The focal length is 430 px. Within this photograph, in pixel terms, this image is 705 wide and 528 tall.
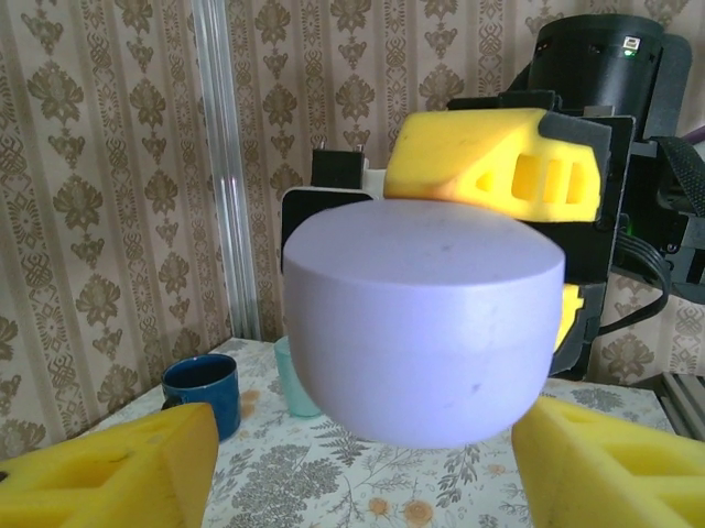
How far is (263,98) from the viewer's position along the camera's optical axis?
2.487ft

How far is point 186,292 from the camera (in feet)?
2.456

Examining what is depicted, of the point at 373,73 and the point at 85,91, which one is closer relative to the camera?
the point at 85,91

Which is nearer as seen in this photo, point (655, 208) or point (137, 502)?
point (137, 502)

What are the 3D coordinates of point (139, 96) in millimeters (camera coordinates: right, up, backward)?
(-325, 253, -638)

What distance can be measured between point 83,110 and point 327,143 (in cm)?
35.8

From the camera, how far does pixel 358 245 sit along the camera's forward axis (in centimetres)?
6.3

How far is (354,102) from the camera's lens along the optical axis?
2.308ft

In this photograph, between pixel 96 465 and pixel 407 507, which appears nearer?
pixel 96 465

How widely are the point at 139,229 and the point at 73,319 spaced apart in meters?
0.162

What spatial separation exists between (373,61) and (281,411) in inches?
21.58

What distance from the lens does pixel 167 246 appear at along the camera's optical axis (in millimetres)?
704

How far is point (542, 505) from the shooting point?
7.7 centimetres

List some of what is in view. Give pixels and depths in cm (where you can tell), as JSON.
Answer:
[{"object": "blue mug", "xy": [204, 391], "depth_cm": 49.2}, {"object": "pale teal cup", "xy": [289, 380]}]

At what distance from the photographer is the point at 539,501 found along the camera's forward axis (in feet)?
0.257

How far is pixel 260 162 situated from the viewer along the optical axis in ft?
2.597

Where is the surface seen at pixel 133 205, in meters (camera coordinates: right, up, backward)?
(-0.333, 0.089, -0.639)

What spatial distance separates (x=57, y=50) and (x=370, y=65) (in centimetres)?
42.5
